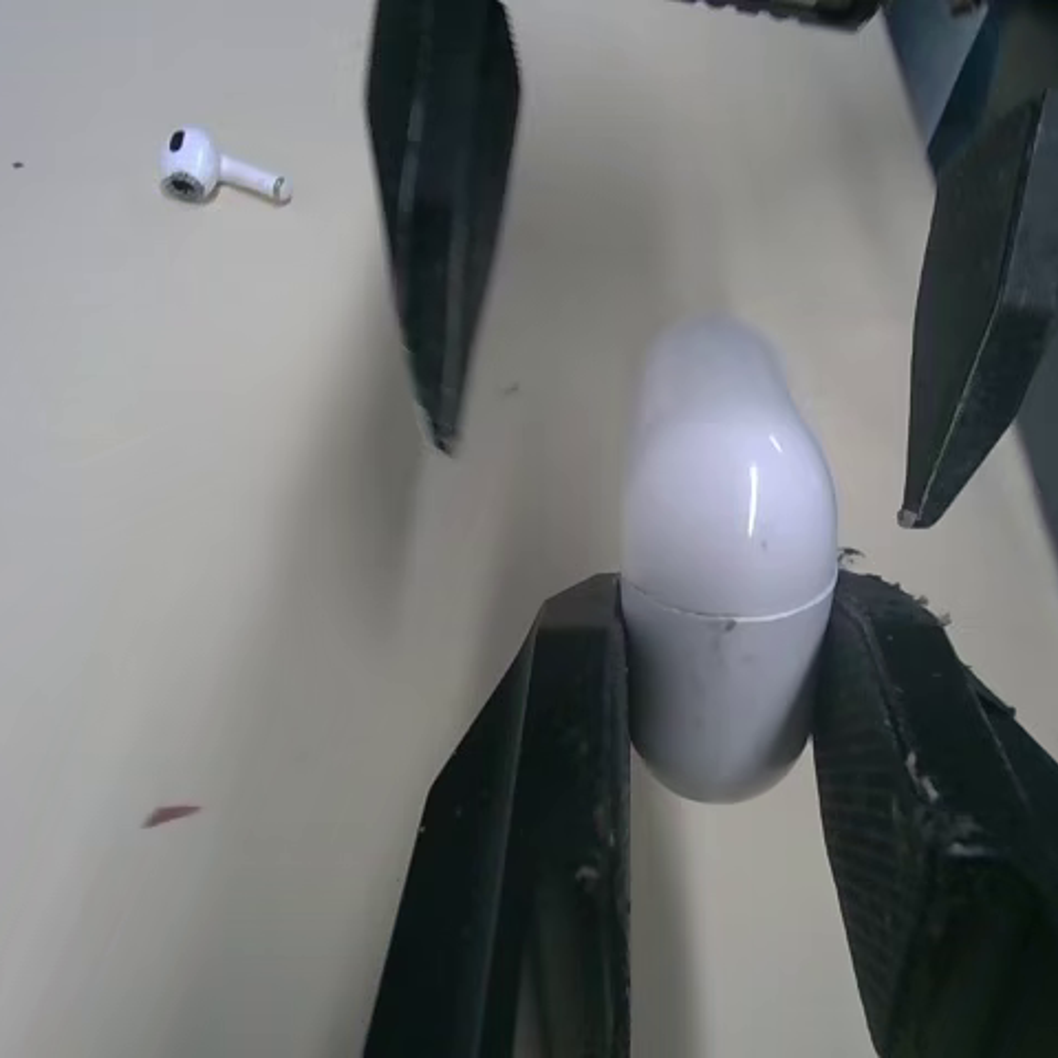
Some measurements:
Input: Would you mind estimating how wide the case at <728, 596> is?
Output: Approx. 0.8 inches
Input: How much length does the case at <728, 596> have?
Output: Approx. 2.0 inches
